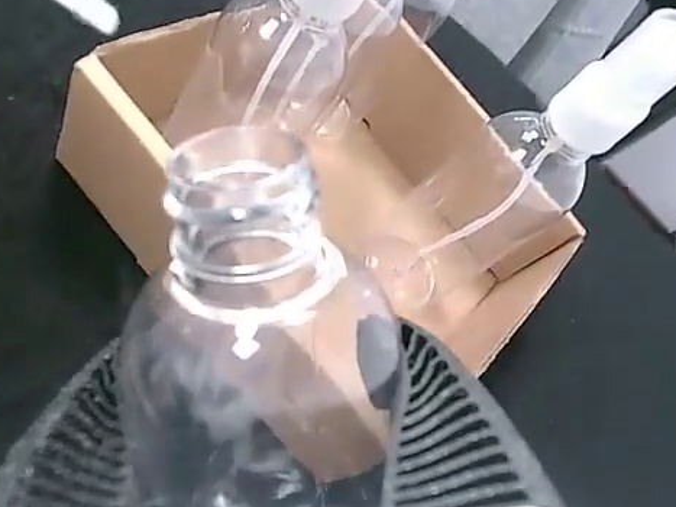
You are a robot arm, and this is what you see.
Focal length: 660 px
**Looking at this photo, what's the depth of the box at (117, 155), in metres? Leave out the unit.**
0.208

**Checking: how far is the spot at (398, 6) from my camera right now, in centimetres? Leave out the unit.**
24.7

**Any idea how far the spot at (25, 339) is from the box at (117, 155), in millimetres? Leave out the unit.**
66

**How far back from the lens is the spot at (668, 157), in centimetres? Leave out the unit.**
158.5

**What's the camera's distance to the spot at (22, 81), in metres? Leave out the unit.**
0.250

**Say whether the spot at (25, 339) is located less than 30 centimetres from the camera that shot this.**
yes

